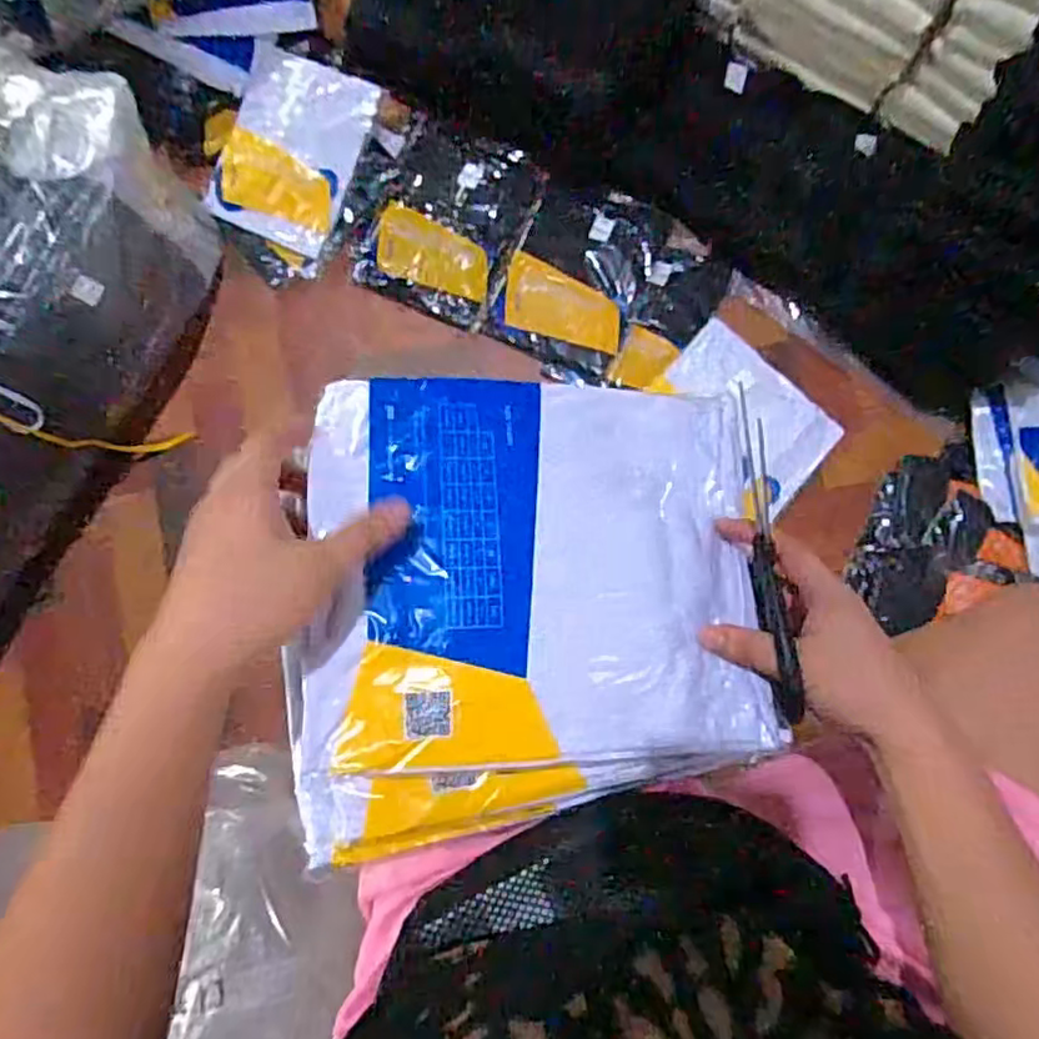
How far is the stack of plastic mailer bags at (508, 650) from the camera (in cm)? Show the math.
Opposite edges: (288, 733), (791, 733)
True span ≈ 28.2 cm
Span in the image = 791 − 288 = 503 px
Focal length ≈ 770 px
Depth = focal length × true span / span in the image = 770 × 28.2 / 503 = 43.2 cm
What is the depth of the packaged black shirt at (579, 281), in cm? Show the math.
Opposite edges: (616, 197), (543, 363)
True span ≈ 25.6 cm
Span in the image = √((616 − 543)² + (363 − 197)²) = 181 px
Depth = focal length × true span / span in the image = 770 × 25.6 / 181 = 108.9 cm
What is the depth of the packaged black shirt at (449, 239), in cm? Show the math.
Opposite edges: (496, 147), (418, 311)
True span ≈ 25.9 cm
Span in the image = √((496 − 418)² + (311 − 147)²) = 182 px
Depth = focal length × true span / span in the image = 770 × 25.9 / 182 = 109.6 cm
